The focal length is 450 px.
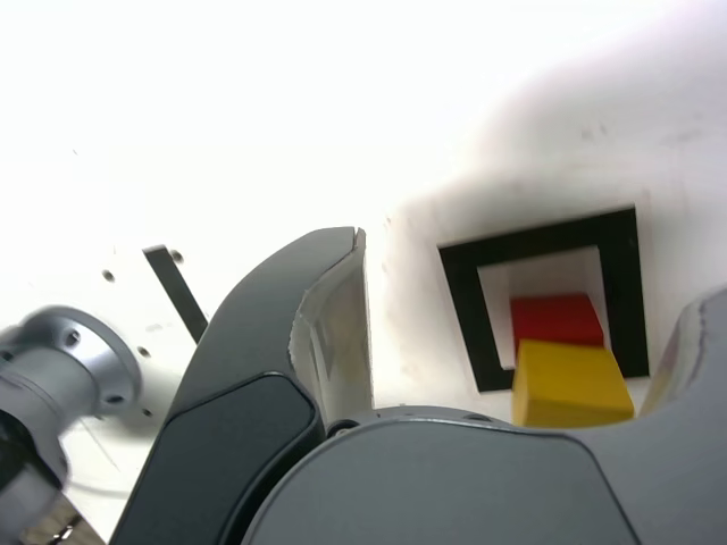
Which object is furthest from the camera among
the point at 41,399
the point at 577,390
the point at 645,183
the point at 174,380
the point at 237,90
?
the point at 174,380

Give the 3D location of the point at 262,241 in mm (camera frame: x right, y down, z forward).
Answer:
(-59, -19, 270)

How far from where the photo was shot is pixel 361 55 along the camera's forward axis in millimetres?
210

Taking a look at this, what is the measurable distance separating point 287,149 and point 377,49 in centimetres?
6.9

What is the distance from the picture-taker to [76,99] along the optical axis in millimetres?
256

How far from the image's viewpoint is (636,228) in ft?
0.711

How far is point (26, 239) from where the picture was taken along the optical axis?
12.43 inches

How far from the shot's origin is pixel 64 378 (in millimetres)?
318

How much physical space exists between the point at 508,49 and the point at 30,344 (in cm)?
37.8

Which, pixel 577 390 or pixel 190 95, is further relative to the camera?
pixel 190 95

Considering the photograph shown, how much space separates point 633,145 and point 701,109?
0.090 ft

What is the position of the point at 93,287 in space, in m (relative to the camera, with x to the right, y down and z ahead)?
(-0.196, 0.011, 0.323)

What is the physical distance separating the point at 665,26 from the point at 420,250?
144 mm

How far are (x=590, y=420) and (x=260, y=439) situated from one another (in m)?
0.161

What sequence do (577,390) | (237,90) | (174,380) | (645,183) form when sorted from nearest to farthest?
(577,390) → (645,183) → (237,90) → (174,380)

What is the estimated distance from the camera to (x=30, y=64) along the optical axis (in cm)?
25.2

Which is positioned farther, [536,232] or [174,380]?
[174,380]

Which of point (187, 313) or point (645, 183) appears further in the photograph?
point (187, 313)

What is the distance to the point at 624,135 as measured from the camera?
19.9 centimetres

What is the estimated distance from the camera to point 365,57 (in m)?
0.210

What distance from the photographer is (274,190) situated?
25.3 centimetres

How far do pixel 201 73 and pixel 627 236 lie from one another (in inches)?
9.20

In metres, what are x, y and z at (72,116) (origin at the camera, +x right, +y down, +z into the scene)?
(-0.172, -0.093, 0.262)
